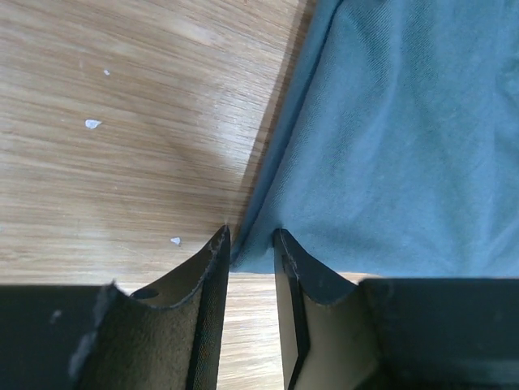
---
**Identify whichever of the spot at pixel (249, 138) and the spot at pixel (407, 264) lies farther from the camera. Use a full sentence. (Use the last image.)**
Between the spot at pixel (249, 138) and the spot at pixel (407, 264), the greater distance from the camera belongs to the spot at pixel (407, 264).

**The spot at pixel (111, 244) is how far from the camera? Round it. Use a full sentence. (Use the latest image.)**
The estimated depth of the spot at pixel (111, 244) from the camera is 13 centimetres.

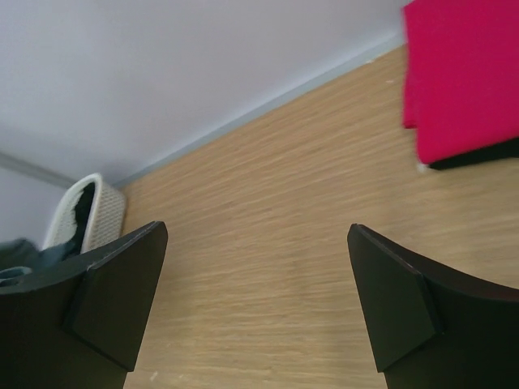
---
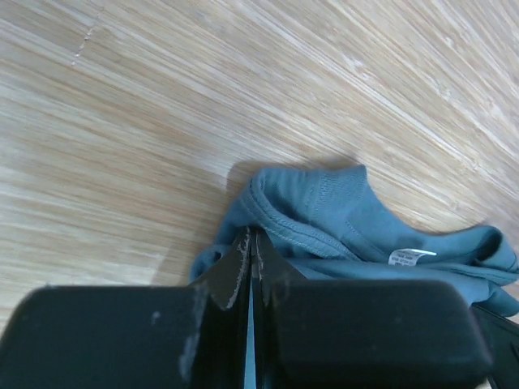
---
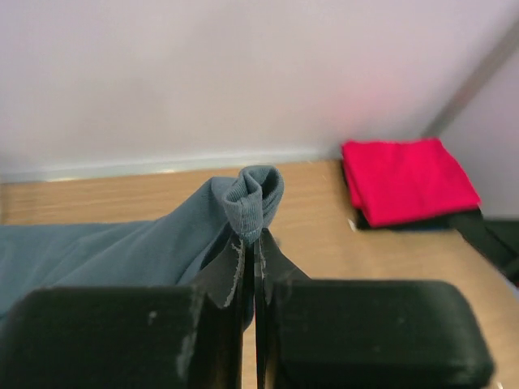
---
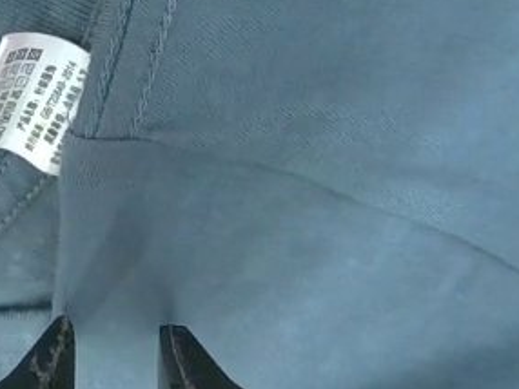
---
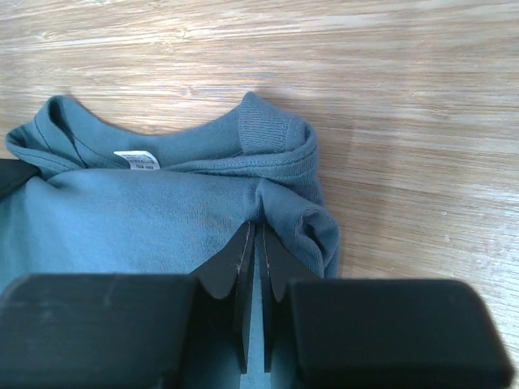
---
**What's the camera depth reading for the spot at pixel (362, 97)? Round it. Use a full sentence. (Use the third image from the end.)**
The spot at pixel (362, 97) lies at roughly 69 centimetres from the camera.

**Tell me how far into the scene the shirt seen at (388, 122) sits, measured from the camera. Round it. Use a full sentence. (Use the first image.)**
The photo places the shirt seen at (388, 122) at a depth of 15 centimetres.

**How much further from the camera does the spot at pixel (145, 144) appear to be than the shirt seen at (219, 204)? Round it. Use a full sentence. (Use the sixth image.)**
Compared with the shirt seen at (219, 204), the spot at pixel (145, 144) is farther from the lens by 4 centimetres.

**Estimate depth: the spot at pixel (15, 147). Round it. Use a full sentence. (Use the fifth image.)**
From the lens, the spot at pixel (15, 147) is about 13 centimetres away.

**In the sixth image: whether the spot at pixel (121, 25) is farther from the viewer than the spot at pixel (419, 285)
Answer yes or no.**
Yes.

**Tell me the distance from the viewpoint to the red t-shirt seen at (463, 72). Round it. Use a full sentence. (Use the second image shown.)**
In camera coordinates, the red t-shirt seen at (463, 72) has a depth of 30 centimetres.

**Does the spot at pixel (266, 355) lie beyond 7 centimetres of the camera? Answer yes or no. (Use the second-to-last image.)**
Yes.

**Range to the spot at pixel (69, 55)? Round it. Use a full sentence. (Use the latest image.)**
The range from the camera to the spot at pixel (69, 55) is 21 centimetres.

